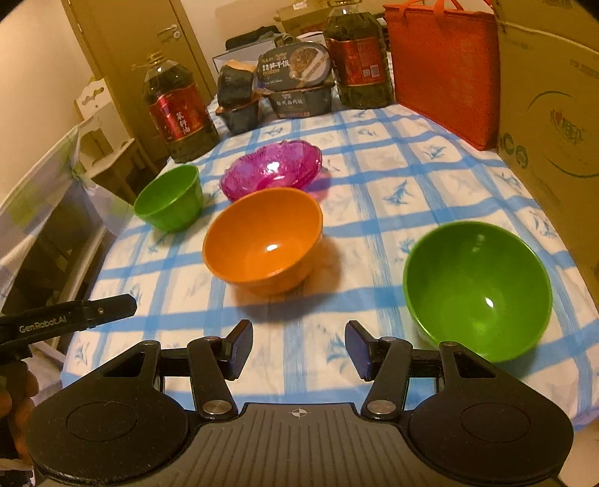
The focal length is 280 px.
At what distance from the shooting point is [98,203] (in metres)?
0.856

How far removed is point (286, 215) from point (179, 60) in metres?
1.964

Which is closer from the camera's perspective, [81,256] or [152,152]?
[81,256]

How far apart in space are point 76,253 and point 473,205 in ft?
4.363

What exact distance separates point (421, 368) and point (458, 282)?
9.32 inches

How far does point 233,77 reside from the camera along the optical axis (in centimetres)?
60.5

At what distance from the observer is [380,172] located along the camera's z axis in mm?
460

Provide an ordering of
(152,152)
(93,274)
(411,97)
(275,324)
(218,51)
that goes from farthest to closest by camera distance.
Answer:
(152,152)
(218,51)
(93,274)
(411,97)
(275,324)

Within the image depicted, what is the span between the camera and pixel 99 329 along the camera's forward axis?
0.393 meters

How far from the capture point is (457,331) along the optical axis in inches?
10.01

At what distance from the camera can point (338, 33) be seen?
520mm

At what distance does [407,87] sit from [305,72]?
262 millimetres

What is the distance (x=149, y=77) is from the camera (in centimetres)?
55.1

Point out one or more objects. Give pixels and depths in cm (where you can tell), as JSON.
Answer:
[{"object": "pink glass dish", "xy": [273, 169]}, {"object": "orange bowl", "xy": [264, 240], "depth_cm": 38.9}, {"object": "small green bowl", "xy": [169, 202]}, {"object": "bigger green bowl", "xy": [477, 289], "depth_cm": 26.6}]

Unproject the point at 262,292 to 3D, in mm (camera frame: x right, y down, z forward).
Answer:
(-42, 38, 317)

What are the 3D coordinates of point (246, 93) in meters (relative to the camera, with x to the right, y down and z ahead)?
(-0.143, -0.446, 0.648)

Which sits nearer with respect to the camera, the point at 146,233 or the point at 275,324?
the point at 275,324

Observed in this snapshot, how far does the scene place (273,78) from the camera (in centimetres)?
64.2
